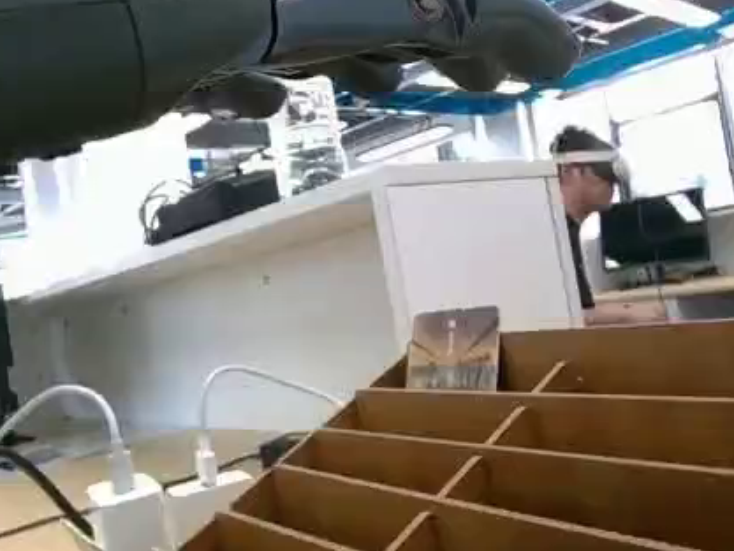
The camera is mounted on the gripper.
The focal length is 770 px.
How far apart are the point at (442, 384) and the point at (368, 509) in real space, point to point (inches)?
Approximately 2.9 inches.

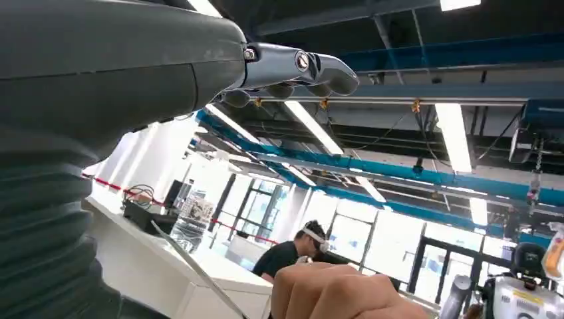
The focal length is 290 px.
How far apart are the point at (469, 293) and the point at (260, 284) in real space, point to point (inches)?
Approximately 65.5 inches.

